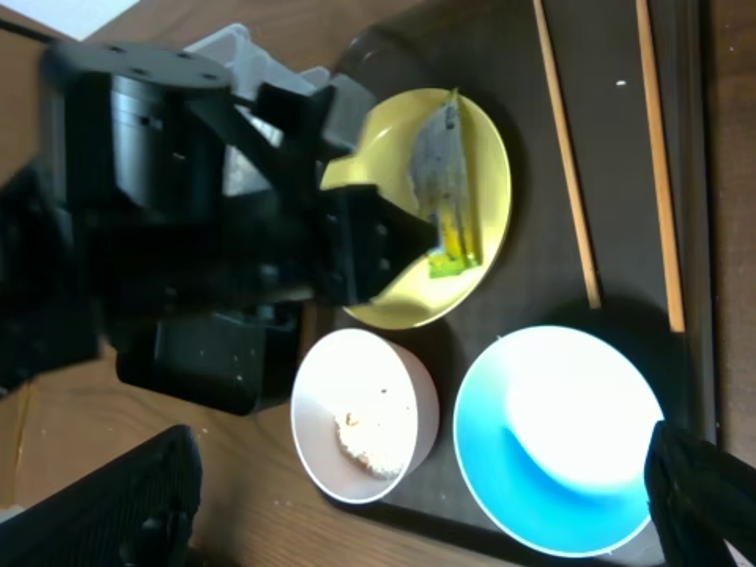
Is the black tray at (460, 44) left or right of the gripper, and by how much? Answer in m. No need to be exact. Use a full sentence. With respect to the gripper tips, the lateral displacement of the black tray is 0.03m right.
How far off are the gripper fingertips from the yellow plate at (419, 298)? Answer in m. No need to be exact. Tell me briefly. Distance from the fingertips to the yellow plate: 0.29m.
